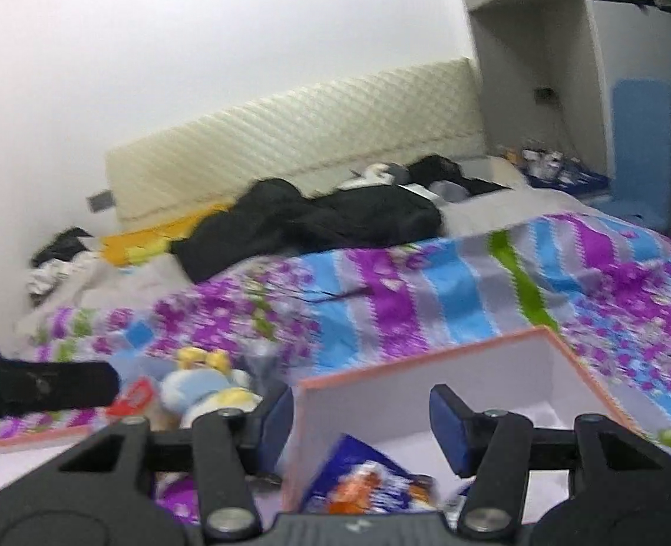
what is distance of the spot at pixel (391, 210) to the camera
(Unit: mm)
1029 mm
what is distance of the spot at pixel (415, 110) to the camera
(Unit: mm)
1881 mm
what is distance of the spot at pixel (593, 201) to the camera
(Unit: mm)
1594 mm
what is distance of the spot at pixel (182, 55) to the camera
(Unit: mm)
1864 mm
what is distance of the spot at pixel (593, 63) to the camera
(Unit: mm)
1455 mm
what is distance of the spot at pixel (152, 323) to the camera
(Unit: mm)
819 mm
